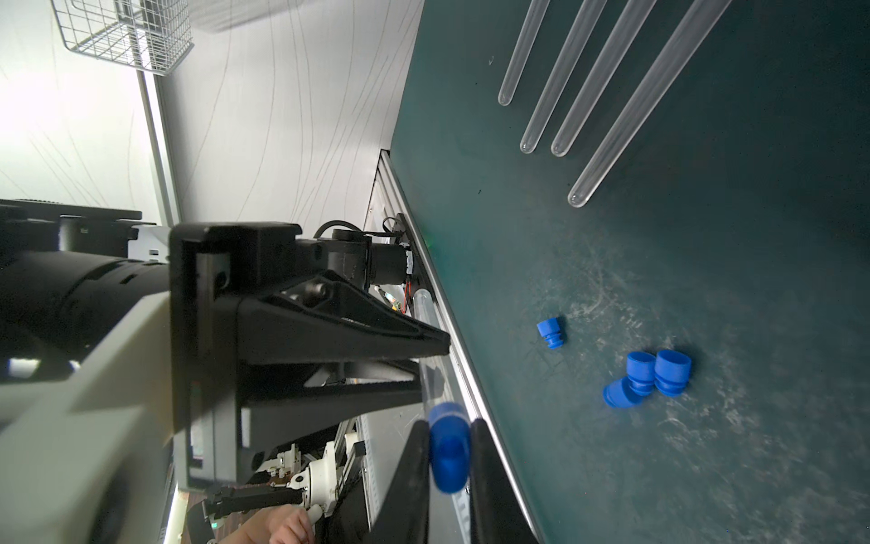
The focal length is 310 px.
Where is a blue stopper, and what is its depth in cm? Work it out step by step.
Position in the image: (672, 361)
Endpoints: (667, 395), (675, 351)
Size in pixels = sqrt((675 - 667)^2 + (395 - 351)^2) = 45 px
Physical size ≈ 2.3 cm
Depth = focal length * physical size / size in pixels = 310 * 2.3 / 45 = 15.8 cm
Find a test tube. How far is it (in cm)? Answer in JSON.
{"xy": [590, 180], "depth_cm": 22.1}
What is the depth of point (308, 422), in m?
0.117
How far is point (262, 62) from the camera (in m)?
0.514
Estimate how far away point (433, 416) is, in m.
0.089
